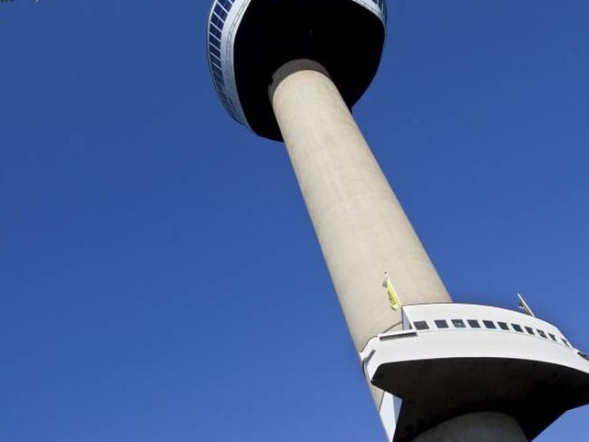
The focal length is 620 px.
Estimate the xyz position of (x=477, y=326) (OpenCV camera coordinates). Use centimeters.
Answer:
(518, 296, 1730)

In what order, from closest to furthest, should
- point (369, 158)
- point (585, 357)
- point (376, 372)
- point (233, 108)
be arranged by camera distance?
1. point (376, 372)
2. point (585, 357)
3. point (369, 158)
4. point (233, 108)

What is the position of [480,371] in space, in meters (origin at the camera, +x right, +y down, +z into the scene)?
(5.05, 4.09, 16.66)

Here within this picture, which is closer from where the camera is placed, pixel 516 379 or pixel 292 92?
pixel 516 379

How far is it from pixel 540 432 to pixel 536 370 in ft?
10.5

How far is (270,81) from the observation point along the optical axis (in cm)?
3418

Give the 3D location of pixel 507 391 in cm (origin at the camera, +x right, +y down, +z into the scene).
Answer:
(605, 483, 1745)

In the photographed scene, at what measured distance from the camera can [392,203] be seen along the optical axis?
24.3 meters

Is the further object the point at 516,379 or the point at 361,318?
the point at 361,318

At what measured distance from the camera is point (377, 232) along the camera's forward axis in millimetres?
22479

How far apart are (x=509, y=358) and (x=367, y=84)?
25647mm

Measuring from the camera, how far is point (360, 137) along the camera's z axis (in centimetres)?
2789

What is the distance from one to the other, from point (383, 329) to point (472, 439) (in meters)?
4.23

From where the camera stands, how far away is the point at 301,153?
27199 millimetres

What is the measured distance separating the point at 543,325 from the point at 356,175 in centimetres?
968

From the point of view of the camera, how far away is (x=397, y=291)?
20192 mm

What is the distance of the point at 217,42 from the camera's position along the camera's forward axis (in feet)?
118

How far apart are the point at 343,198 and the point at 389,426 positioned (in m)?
9.10

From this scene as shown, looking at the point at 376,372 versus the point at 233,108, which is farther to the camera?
the point at 233,108

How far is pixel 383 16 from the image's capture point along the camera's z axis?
125 feet

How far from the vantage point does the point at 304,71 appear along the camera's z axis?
31634 mm

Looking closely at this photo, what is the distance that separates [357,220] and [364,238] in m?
1.01

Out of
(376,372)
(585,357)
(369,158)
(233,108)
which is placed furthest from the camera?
(233,108)
